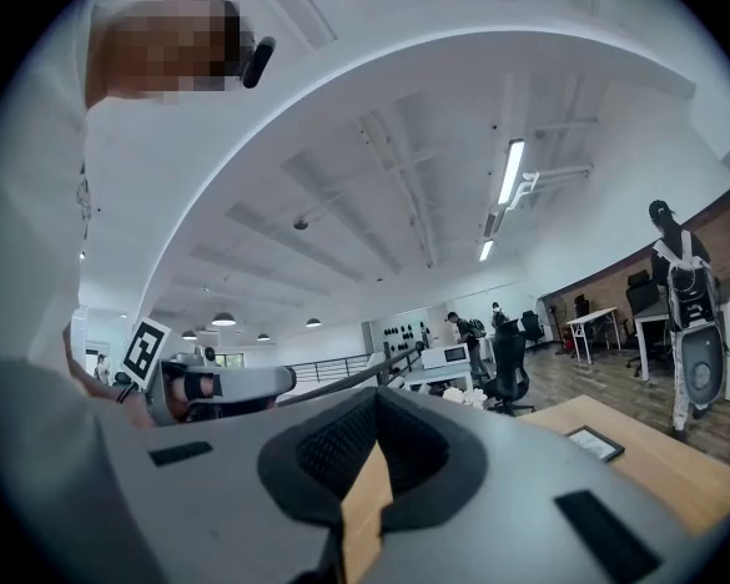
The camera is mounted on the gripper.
> what depth is the point seen at (468, 397) at
0.42m
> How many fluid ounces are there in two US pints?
There are 32 US fluid ounces in two US pints.
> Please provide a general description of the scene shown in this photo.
The photo is a wide-angle view of a bright indoor workspace with a high white ceiling, desks and office chairs. Parts of a grey device with black padding fill the foreground, and a person whose face is pixelated is partly visible at the upper left. Several other people can be seen further back in the room.
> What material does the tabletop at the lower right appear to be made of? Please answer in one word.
Wood
> How far would I have to move to get from the point seen at (468, 397) to the spot at pixel (433, 194) in a straight line?
3.27m
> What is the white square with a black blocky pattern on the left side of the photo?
A printed fiducial marker
